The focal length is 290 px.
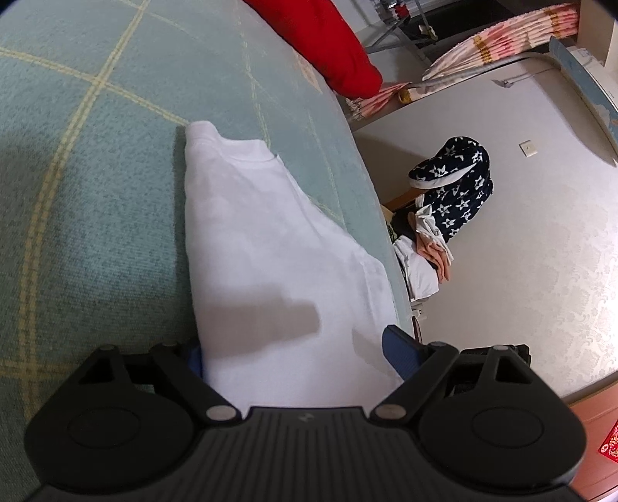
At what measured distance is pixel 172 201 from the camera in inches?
5.51

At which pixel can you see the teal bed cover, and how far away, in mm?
[96,173], 103 mm

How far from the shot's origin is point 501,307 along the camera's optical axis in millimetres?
1202

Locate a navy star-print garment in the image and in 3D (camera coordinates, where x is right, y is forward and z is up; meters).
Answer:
(455, 185), at (0.631, 1.065, 0.317)

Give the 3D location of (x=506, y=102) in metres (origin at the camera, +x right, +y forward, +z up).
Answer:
(1.215, 1.220, 0.962)

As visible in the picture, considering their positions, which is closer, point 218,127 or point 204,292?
point 204,292

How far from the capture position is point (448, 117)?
144.6cm

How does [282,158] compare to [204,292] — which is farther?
[282,158]

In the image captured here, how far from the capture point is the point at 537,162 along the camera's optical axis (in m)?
1.124

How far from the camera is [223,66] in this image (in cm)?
23.8

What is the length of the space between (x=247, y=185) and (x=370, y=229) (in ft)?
1.017

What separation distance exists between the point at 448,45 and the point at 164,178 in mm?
2441

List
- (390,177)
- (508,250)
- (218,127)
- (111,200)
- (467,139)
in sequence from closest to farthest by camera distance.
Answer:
(111,200), (218,127), (467,139), (508,250), (390,177)

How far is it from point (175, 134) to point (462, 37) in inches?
99.78

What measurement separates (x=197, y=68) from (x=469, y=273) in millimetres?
1478

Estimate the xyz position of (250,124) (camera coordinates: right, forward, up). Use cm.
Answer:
(-5.2, 24.4, 12.8)

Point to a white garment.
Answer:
[251, 232]

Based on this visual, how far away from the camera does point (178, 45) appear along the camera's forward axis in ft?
0.611

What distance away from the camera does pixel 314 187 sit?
0.320 m

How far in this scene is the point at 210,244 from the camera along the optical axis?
0.136 m
